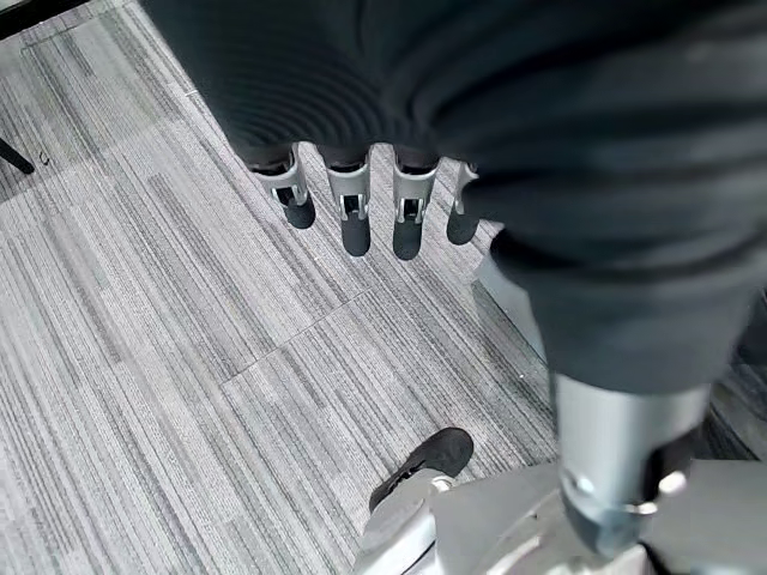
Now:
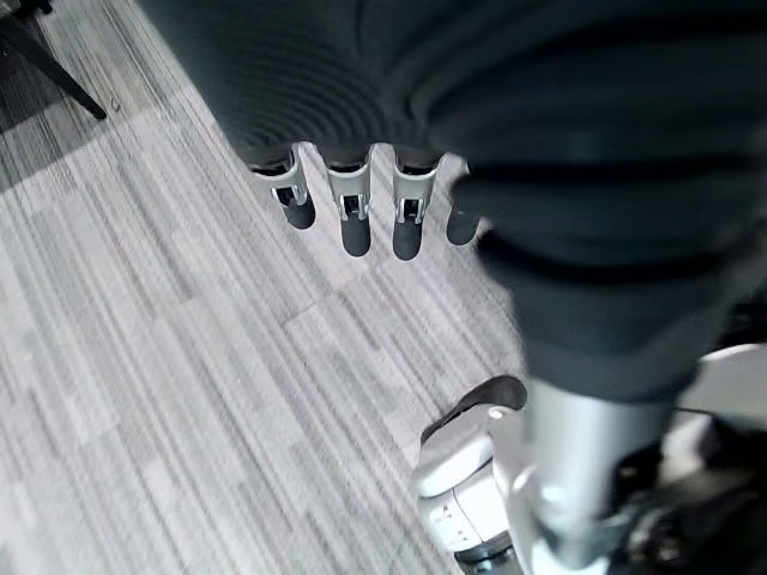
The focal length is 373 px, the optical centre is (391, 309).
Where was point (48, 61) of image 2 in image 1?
out of view
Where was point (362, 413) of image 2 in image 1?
[307, 479]
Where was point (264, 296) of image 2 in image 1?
[201, 356]
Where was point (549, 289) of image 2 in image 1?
on the gripper
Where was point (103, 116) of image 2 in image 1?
[31, 170]
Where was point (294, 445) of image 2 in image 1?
[232, 521]
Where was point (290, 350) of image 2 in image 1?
[229, 413]
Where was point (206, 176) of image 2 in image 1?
[140, 231]
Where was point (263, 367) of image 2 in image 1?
[198, 434]
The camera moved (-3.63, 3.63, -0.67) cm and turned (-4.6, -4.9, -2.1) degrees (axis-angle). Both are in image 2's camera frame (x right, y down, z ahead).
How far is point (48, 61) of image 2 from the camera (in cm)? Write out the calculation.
In image 1: out of view, so can't triangulate
Depth ≈ 60.3 cm
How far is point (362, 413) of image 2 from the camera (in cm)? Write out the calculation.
In image 1: (307, 479)
Lens distortion: small
With the camera's turn undone = (307, 479) rotated by (4.6, 4.9, 2.1) degrees = (337, 439)
Parallax in y = 439 - 413 = 26 px
Pixels from centre = 439 - 309 = 130 px
Depth = (focal length × move down - pixels from centre × move ahead) / parallax = (373 × 3.63 - 130 × (-0.67)) / 26 = (1353.99 - (-87.1)) / 26 = 1441.09 / 26 = 55.4 cm
